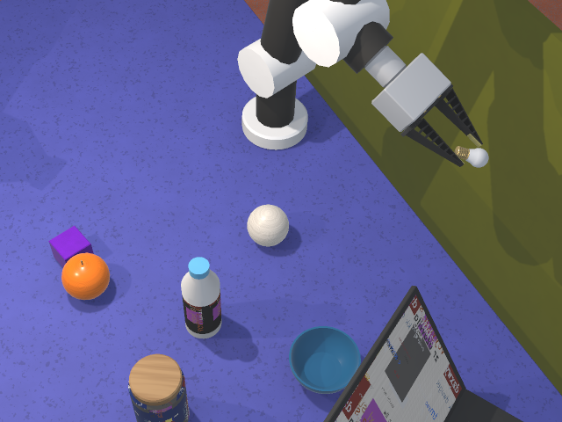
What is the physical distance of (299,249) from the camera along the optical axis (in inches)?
53.55

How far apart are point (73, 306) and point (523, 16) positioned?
34.49 inches

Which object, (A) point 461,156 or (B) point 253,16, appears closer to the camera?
(A) point 461,156

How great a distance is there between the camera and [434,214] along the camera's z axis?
5.989ft

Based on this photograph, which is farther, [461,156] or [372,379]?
[461,156]

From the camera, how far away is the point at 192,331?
48.73 inches

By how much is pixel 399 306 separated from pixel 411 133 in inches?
9.75

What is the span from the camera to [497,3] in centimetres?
136.0

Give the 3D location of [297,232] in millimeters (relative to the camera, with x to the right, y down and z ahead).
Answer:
(28, 37, 1382)

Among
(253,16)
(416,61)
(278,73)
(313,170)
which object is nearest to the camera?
(416,61)

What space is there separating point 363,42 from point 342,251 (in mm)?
395

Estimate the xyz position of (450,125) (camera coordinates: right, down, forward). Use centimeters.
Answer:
(34.7, -17.6, 163.0)

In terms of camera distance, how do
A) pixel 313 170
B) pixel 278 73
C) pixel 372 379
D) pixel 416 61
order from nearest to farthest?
pixel 372 379 < pixel 416 61 < pixel 278 73 < pixel 313 170

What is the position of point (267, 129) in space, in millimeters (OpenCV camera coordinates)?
(-25, -151, 1480)

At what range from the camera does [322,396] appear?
1.198 m

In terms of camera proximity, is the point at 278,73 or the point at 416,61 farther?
the point at 278,73

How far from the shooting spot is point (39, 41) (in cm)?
165.7

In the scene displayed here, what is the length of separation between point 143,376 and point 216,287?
17.5cm

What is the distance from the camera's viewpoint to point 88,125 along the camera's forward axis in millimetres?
1518

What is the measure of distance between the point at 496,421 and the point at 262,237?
46.2cm

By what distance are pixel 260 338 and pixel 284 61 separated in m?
0.466

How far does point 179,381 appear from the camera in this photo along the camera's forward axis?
1.064 meters

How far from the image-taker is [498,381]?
1222mm
